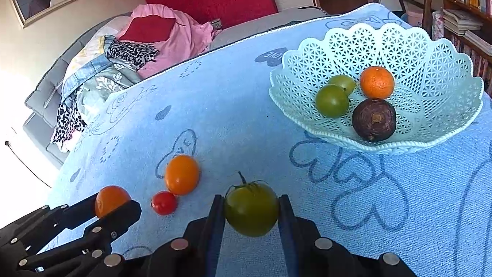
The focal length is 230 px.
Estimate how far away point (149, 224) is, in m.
0.223
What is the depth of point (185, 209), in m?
0.221
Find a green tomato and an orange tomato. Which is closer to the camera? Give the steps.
Green tomato: pixel (250, 207), depth ≈ 10.8 cm
Orange tomato: pixel (181, 172), depth ≈ 22.2 cm
Compare the depths: 10.8 < 22.2
Answer: green tomato
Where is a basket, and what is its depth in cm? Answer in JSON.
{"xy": [435, 98], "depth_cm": 17.3}
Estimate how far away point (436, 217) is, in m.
0.116
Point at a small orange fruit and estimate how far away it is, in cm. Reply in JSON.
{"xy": [376, 82], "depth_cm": 19.4}
